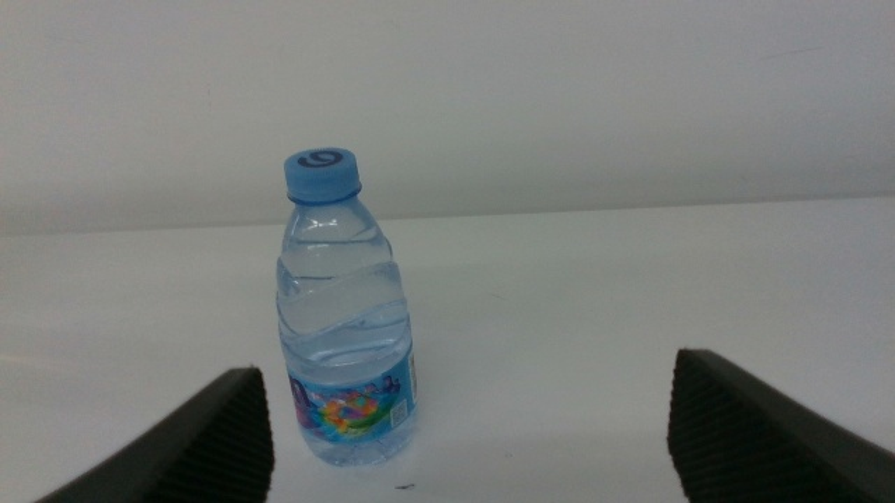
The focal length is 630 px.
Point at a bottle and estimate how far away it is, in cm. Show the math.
Pixel: (346, 343)
Opposite edges: (327, 148), (358, 464)
Span in the image = √((358 - 327)² + (464 - 148)²) = 318 px
True span ≈ 16.0 cm
Depth = focal length × true span / span in the image = 630 × 16.0 / 318 = 31.7 cm
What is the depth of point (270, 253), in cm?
54.7
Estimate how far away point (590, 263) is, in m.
0.506
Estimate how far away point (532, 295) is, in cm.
46.7
